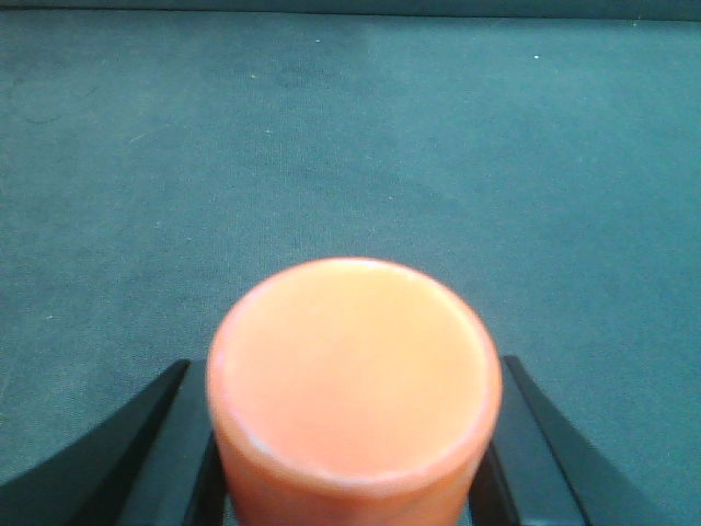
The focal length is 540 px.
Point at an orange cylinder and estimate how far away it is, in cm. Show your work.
Position in the image: (354, 375)
Edge pixels: (208, 392), (500, 392)
Size in pixels = 500 − 208 = 292 px
Real size ≈ 4.4 cm
Depth = focal length × real size ÷ size in pixels = 540 × 4.4 ÷ 292 = 8.1 cm
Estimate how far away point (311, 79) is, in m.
0.703
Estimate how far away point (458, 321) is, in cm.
9.1
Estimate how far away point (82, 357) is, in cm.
42.8
